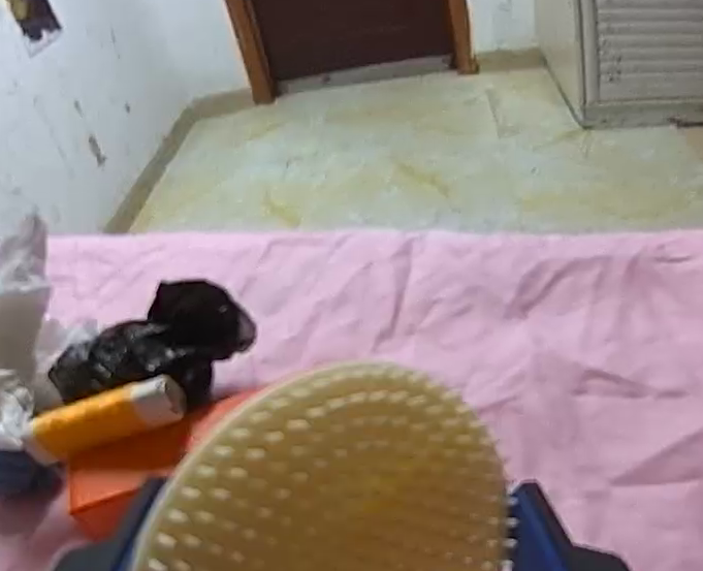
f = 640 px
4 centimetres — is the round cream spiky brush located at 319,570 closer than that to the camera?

No.

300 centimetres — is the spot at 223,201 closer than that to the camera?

Yes.

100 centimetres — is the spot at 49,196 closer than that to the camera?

No.

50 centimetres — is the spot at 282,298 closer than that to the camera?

Yes.

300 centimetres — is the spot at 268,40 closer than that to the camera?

Yes.

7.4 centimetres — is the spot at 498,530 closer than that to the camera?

No.

